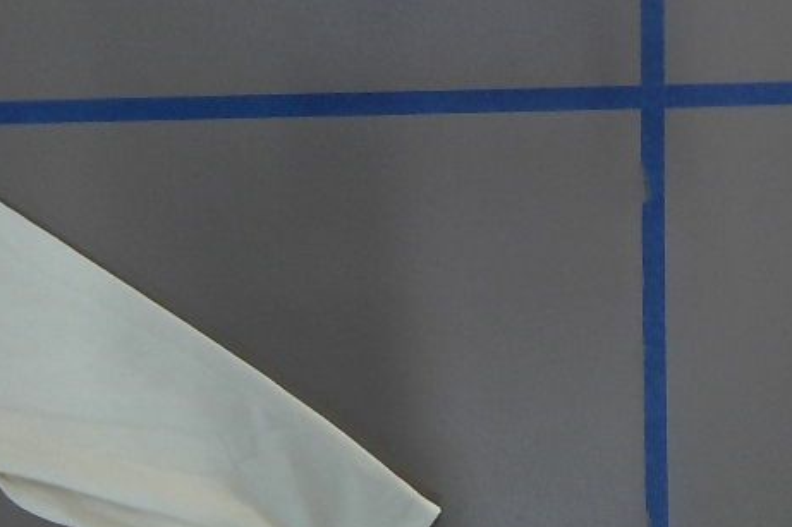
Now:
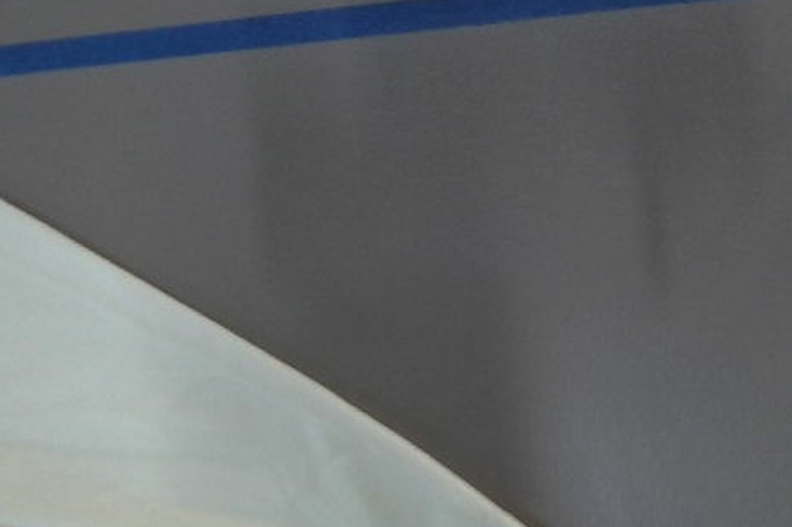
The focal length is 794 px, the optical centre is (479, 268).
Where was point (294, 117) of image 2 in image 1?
[260, 170]
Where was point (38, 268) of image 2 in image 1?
[48, 271]
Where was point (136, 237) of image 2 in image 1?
[129, 252]
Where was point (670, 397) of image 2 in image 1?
[529, 397]
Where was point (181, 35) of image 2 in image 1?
[178, 102]
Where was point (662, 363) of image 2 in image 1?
[524, 371]
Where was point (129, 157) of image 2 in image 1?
[129, 190]
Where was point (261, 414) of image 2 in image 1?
[217, 394]
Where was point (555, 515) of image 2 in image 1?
[438, 483]
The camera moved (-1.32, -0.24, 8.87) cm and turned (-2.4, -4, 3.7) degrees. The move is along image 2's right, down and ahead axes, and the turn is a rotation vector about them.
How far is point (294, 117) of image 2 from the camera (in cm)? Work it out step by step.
Match in image 1: (260, 170)
Lens distortion: small
With the camera's turn undone = (260, 170) rotated by (2.4, 4, -3.7) degrees = (311, 150)
Shift in y = 150 - 117 = 33 px
Pixels from centre = 150 - 268 = -118 px
Depth = (focal length × move down - pixels from centre × move ahead) / shift = (794 × (-0.24) - (-118) × 8.87) / 33 = (-190.56 - (-1046.66)) / 33 = 856.1 / 33 = 25.9 cm
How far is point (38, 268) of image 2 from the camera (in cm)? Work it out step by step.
Match in image 1: (48, 271)
Lens distortion: small
With the camera's turn undone = (48, 271) rotated by (2.4, 4, -3.7) degrees = (117, 263)
Shift in x = 117 - 38 = 79 px
Pixels from centre = 117 - 479 = -362 px
Depth = (focal length × move right - pixels from centre × move ahead) / shift = (794 × (-1.32) - (-362) × 8.87) / 79 = (-1048.08 - (-3210.94)) / 79 = 2162.86 / 79 = 27.4 cm
